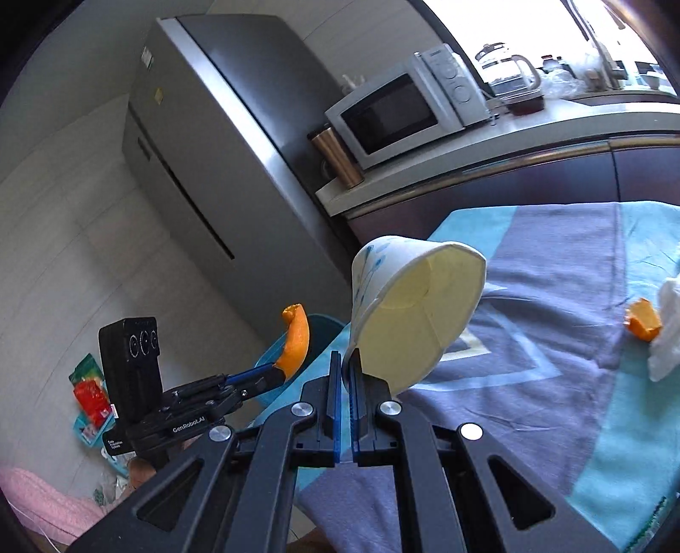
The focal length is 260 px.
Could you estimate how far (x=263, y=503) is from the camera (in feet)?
0.139

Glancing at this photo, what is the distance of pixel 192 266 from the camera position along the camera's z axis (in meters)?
1.269

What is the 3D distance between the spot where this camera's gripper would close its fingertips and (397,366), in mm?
36

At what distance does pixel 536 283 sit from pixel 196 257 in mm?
1369

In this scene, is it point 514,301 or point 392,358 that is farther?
point 514,301

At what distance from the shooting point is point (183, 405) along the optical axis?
0.522ft

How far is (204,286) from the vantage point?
51.70 inches

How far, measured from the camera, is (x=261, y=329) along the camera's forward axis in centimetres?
138.4

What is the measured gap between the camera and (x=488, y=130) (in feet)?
1.454

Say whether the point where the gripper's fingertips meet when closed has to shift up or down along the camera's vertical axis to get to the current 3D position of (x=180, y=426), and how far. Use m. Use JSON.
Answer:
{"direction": "down", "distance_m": 0.050}

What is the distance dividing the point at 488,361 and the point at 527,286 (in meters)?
0.088

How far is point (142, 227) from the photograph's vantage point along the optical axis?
1062 mm

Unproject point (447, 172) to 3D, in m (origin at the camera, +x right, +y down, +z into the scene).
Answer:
(0.229, -0.265, 0.489)

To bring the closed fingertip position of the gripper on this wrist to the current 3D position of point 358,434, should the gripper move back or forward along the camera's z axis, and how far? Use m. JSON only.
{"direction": "back", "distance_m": 0.057}

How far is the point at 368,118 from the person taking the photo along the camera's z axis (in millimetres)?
646

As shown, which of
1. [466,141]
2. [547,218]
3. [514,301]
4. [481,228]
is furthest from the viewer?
[466,141]

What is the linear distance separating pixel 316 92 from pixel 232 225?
23.65 inches

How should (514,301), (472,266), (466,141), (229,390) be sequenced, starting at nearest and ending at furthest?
(472,266) → (229,390) → (514,301) → (466,141)

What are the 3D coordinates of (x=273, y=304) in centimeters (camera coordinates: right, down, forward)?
(-28.8, 4.4, 107.9)

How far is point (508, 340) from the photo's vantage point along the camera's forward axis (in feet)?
0.591

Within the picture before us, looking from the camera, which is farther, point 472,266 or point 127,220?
point 127,220

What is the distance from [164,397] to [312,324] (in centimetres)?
35.6

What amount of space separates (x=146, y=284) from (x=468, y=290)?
1437 millimetres

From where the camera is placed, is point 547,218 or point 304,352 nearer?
point 304,352

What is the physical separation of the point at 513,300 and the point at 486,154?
37.2cm

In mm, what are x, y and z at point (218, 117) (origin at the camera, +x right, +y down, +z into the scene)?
(-333, -478, 525)

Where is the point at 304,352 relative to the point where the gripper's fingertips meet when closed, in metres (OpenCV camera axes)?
(-0.033, 0.012, 0.088)
